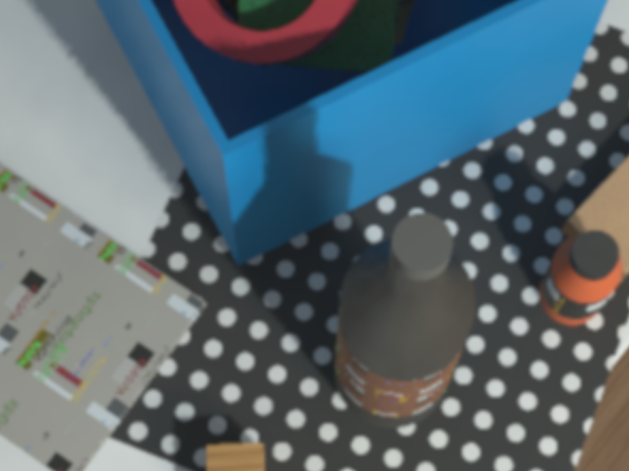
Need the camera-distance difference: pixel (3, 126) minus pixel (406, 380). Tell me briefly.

Around 20.6 centimeters deeper.

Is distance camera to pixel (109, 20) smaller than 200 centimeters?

yes

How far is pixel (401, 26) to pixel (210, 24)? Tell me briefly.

17.1 centimeters

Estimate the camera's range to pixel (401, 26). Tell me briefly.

Pixel (401, 26) sits about 108.3 centimeters away.

